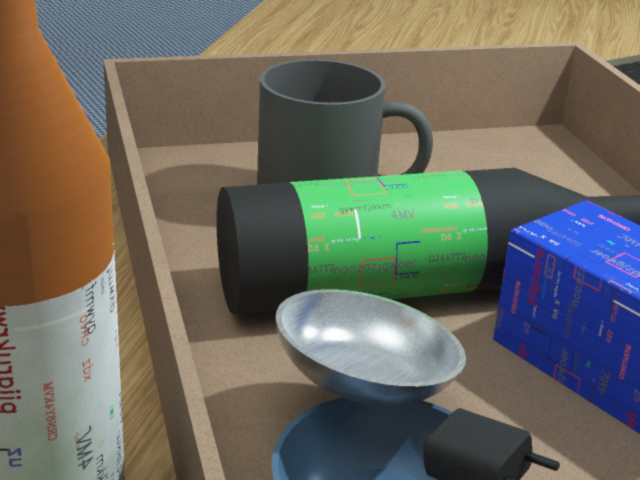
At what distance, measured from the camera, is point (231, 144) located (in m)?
0.855

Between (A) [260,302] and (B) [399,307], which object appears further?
(A) [260,302]

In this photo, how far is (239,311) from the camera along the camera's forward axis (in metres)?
0.618

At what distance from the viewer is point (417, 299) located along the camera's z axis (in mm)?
664

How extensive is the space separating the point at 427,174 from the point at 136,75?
275 mm

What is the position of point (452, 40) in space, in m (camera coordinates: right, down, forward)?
(0.141, -0.213, 1.129)

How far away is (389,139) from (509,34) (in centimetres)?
34.5

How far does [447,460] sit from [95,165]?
205 mm

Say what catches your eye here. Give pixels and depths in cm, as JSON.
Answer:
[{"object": "bowl", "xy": [368, 347], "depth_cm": 55.7}]

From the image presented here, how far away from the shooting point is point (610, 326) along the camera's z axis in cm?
55.4

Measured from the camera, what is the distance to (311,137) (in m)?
0.698

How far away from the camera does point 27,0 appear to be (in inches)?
13.75

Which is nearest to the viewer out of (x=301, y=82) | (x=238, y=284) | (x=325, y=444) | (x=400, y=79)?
(x=325, y=444)

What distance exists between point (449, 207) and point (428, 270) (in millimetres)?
39

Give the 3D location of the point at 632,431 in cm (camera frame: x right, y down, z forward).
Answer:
(16.6, 10.1, 56.1)

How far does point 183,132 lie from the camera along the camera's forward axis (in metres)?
0.843

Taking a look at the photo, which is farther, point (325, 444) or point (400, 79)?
point (400, 79)

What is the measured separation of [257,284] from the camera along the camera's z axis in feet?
1.970
